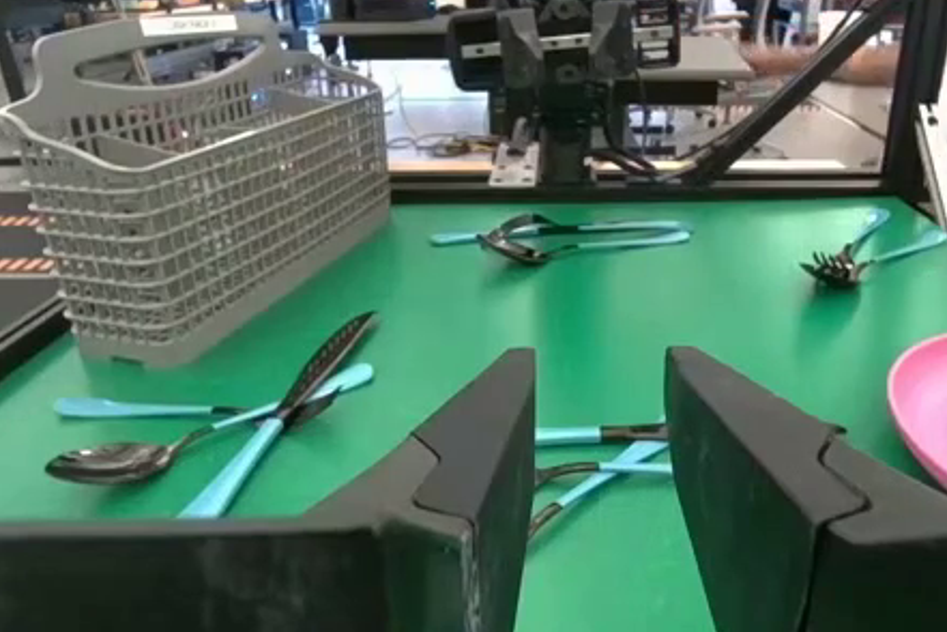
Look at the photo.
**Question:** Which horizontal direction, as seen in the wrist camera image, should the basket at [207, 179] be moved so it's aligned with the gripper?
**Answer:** Right.

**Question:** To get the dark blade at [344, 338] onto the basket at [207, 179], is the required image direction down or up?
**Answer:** Up.

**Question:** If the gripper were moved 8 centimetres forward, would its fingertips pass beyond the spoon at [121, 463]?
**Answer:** No.

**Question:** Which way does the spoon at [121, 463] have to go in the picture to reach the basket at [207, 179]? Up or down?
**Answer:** Up.

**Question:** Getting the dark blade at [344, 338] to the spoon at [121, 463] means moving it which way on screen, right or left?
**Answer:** Left.

